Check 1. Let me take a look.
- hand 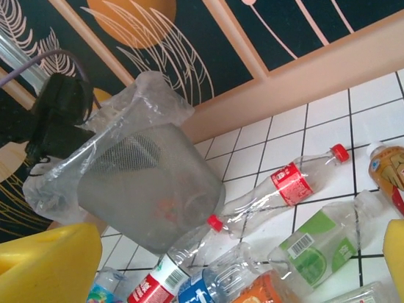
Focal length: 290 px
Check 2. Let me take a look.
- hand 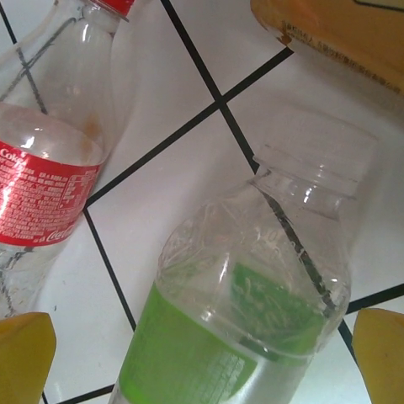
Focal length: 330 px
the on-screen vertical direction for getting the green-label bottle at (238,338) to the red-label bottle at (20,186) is up
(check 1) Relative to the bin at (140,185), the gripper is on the right.
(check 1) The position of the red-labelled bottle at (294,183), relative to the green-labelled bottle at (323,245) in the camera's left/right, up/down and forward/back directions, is 0.5 inches to the left, 2.1 inches up and 4.4 inches forward.
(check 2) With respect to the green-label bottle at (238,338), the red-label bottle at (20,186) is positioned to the left in the frame.
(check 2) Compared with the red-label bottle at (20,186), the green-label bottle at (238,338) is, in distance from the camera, closer.
